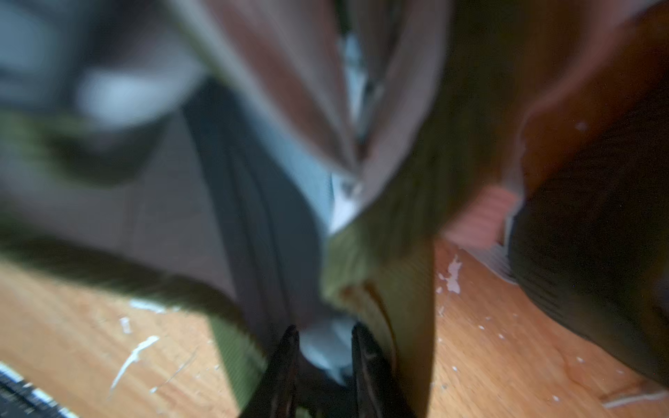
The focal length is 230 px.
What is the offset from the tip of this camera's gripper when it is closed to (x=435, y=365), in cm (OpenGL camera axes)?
(6.2, -3.7, -4.2)

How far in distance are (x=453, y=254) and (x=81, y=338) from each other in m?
0.22

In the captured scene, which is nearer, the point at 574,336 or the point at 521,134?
the point at 521,134

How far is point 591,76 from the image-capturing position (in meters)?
0.10

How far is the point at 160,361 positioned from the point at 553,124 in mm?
239

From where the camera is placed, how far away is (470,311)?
0.417 ft

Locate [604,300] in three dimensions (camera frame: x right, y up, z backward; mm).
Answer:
(86, -28, -73)

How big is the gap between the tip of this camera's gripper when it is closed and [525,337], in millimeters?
117

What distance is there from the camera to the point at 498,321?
0.13 metres

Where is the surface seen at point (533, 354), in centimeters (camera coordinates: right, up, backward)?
(11.7, -7.9, -13.2)

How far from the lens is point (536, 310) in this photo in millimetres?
126

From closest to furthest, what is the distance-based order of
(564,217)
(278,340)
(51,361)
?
(564,217)
(278,340)
(51,361)

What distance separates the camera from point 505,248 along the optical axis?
0.12 meters

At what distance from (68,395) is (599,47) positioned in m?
0.33

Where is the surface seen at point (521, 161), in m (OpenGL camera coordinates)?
(0.089, 0.018, -0.108)

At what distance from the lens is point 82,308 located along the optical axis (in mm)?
135

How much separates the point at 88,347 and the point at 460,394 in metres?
0.23

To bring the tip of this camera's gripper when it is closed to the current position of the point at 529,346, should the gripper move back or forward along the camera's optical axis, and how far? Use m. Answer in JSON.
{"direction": "forward", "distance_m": 0.036}

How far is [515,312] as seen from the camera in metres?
0.13

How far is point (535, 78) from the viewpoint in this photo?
0.324 feet

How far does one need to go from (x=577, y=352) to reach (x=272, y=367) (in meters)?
0.17

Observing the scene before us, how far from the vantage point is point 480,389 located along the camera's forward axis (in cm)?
13.9

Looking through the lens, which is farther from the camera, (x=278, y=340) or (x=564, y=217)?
(x=278, y=340)

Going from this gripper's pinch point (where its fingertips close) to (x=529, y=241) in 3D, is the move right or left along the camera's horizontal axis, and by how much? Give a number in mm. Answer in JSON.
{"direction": "right", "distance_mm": 85}

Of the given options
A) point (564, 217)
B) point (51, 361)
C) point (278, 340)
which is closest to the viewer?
point (564, 217)

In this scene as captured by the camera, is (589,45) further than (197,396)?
No

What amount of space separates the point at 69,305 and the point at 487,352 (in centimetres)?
24.1
